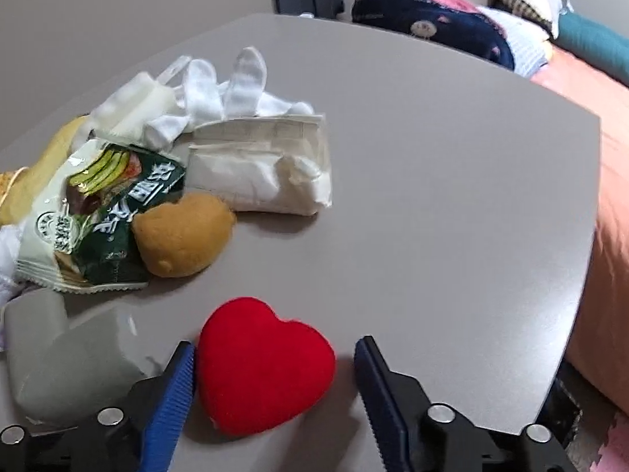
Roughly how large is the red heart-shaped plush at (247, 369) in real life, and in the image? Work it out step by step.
Actual size ~ 4.4 cm
Opposite edges: (198, 343), (314, 404)
Size in pixels = sqrt((314 - 198)**2 + (404 - 343)**2) = 131 px
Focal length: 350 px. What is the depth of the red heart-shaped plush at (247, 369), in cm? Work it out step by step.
Distance = focal length * actual size / size in pixels = 350 * 4.4 / 131 = 11.8 cm
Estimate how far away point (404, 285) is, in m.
0.142
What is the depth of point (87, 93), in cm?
34.8
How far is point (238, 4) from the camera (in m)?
0.425
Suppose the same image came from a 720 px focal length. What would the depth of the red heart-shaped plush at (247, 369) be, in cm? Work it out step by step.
Distance = focal length * actual size / size in pixels = 720 * 4.4 / 131 = 24.2 cm
